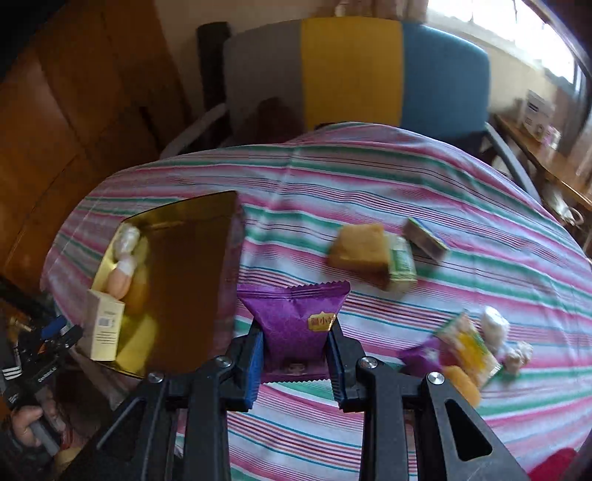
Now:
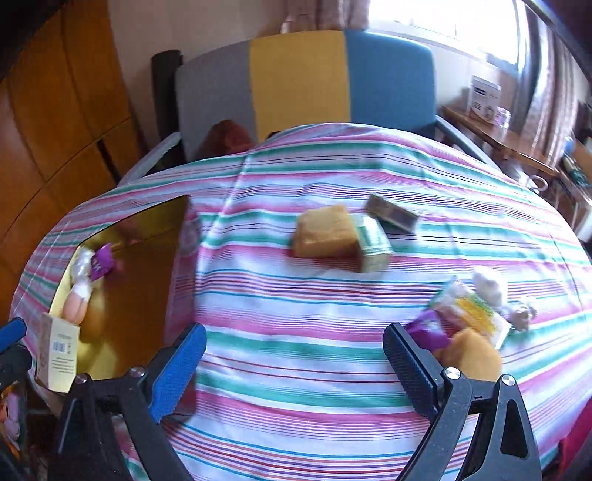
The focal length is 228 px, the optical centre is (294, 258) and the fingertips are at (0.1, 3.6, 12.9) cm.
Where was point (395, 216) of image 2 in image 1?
[426, 244]
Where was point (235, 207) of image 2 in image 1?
[280, 203]
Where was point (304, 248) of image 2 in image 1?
[339, 261]
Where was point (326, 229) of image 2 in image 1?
[362, 247]
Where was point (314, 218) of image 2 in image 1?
[352, 234]
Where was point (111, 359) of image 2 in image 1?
[152, 331]
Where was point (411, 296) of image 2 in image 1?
[424, 320]
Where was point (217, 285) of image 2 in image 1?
[259, 281]
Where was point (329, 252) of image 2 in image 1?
[361, 268]
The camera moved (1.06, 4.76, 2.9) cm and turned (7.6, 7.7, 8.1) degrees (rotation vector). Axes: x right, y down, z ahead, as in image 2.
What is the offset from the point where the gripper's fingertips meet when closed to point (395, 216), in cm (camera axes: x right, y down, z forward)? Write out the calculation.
Same point in image 1: (426, 244)
Lens distortion: significant, but it mostly cancels in the depth
Without the rotation = (426, 244) rotated by (-7.6, -7.7, -8.1) degrees = (387, 259)
Disparity in y = 259 - 216 = 43 px
Pixels from centre = 259 - 258 = 1 px
Depth = (focal length * move down - pixels from centre * move ahead) / disparity = (228 * 4.76 - 1 * 2.9) / 43 = (1085.28 - 2.9) / 43 = 1082.38 / 43 = 25.2 cm
Right of the camera: about 12.3 cm
Down from the camera: about -5.1 cm
From the fingertips = (right, down, depth) - fingertips = (12.3, -5.1, 25.2) - (0.1, 3.6, 12.9) = (12.2, -8.7, 12.3) cm
Between the fingers? no
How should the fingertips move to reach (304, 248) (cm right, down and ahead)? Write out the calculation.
Same point in image 1: (339, 261)
Lens distortion: small
Without the rotation = (339, 261) rotated by (-7.6, -7.7, -8.1) degrees = (310, 287)
Disparity in y = 287 - 248 = 39 px
Pixels from centre = 287 - 258 = 29 px
Depth = (focal length * move down - pixels from centre * move ahead) / disparity = (228 * 4.76 - 29 * 2.9) / 39 = (1085.28 - 84.1) / 39 = 1001.18 / 39 = 25.7 cm
Right of the camera = (x - centre x) * depth / focal length = (304 - 294) * 25.7 / 228 = 1.1 cm
Down from the camera = (y - centre y) * depth / focal length = (248 - 258) * 25.7 / 228 = -1.1 cm
From the fingertips = (right, down, depth) - fingertips = (1.1, -1.1, 25.7) - (0.1, 3.6, 12.9) = (1.0, -4.7, 12.8) cm
Between the fingers? no
